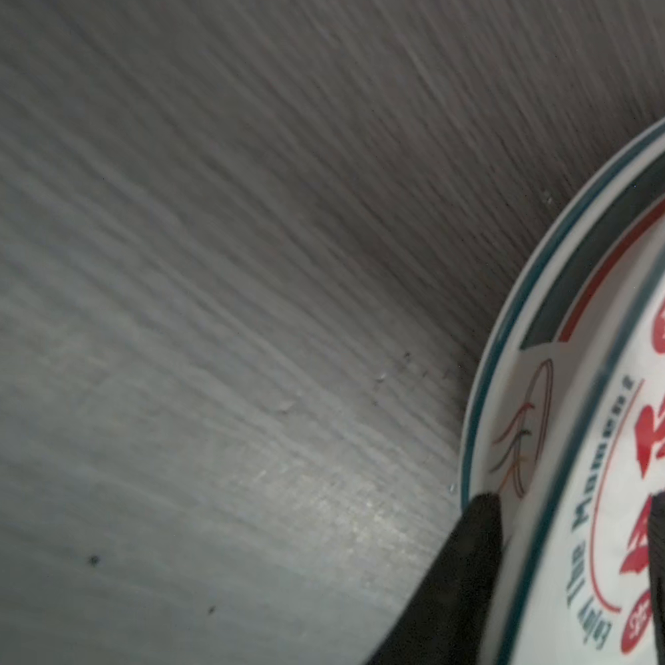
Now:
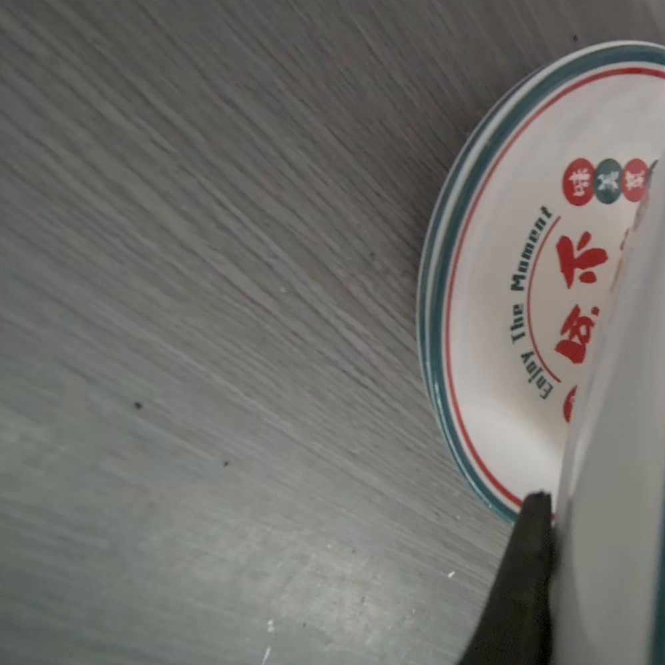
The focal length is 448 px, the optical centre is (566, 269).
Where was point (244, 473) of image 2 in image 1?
[234, 616]
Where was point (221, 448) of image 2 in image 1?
[204, 593]
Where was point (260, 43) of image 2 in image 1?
[262, 78]
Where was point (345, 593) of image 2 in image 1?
out of view
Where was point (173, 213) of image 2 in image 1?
[135, 323]
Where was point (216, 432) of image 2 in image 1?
[198, 577]
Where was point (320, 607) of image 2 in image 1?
out of view
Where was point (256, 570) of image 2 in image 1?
out of view
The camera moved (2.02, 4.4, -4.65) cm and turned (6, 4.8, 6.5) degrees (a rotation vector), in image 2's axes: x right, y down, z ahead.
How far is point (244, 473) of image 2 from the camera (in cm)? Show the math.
In image 1: (234, 616)
Lens distortion: small, but non-square pixels can throw off triangulation
Estimated depth ≈ 14.7 cm
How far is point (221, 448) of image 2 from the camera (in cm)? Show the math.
In image 1: (204, 593)
Lens distortion: small, but non-square pixels can throw off triangulation
Estimated depth ≈ 14.2 cm
